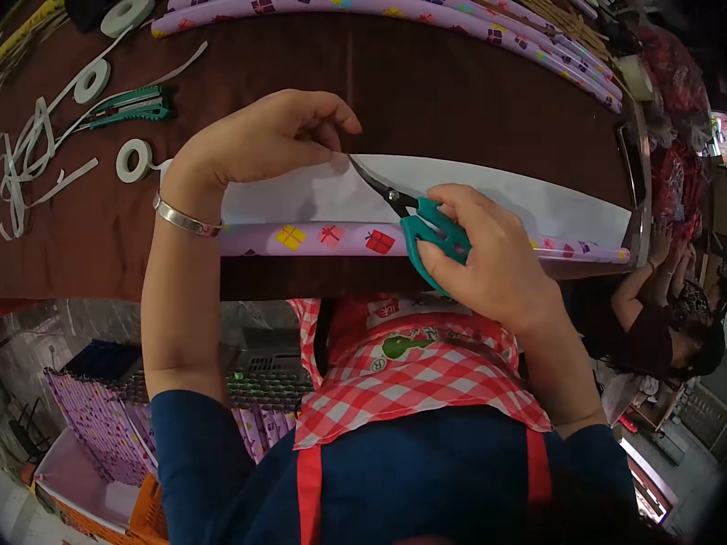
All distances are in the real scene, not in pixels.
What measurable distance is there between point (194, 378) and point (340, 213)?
0.205 metres

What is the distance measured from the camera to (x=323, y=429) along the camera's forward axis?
7.30 inches

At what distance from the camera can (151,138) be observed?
209 mm

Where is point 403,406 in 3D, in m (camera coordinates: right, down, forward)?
(0.027, 0.087, 0.167)

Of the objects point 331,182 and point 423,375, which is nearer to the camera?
point 423,375

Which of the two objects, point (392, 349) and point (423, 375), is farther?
point (392, 349)

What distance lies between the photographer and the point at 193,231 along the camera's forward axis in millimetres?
170

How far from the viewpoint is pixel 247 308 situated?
1.072 meters

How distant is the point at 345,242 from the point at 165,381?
201mm

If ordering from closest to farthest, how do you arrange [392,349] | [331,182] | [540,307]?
[540,307] < [331,182] < [392,349]

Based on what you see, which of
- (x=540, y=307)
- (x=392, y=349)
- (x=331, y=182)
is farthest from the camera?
(x=392, y=349)

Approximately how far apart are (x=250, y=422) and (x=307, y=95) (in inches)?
26.87

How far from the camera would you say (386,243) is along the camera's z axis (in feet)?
0.833

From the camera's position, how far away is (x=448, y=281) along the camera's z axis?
0.211 meters

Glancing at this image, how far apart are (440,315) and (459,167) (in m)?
0.199

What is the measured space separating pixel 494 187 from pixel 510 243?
122 mm

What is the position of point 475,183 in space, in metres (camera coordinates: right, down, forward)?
(0.118, -0.093, 0.265)

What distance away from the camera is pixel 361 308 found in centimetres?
41.3

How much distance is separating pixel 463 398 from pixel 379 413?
0.056m

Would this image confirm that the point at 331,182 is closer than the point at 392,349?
Yes

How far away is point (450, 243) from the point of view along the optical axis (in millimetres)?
232

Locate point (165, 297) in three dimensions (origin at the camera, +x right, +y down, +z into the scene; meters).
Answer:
(-0.146, 0.018, 0.168)

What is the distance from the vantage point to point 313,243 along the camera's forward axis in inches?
9.52
